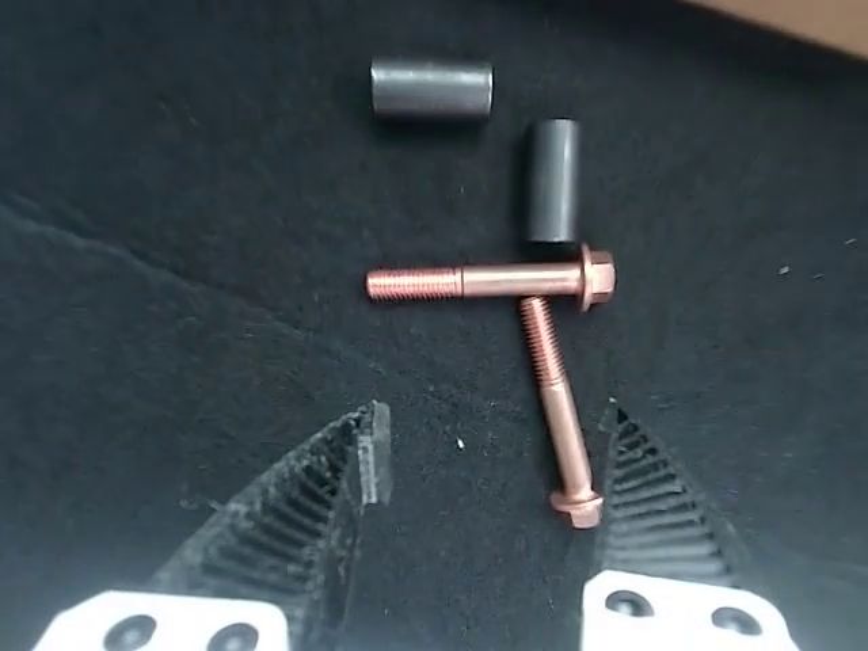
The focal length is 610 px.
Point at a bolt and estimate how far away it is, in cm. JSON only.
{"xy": [589, 277], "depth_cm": 19.2}
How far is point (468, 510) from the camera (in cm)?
21.8
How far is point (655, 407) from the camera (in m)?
0.209
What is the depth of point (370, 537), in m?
0.221
